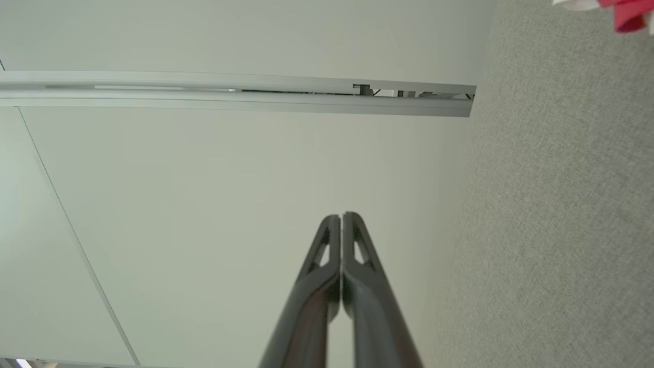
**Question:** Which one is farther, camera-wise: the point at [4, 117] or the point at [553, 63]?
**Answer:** the point at [4, 117]

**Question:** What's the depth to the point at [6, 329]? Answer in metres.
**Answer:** ~1.038 m

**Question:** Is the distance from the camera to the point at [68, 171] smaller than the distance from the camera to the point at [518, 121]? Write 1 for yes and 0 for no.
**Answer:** 0

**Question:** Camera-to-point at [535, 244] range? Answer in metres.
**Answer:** ~0.214 m

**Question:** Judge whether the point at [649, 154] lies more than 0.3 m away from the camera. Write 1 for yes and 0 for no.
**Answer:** 0

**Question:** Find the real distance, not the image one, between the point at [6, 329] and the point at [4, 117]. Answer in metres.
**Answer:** ~0.769 m

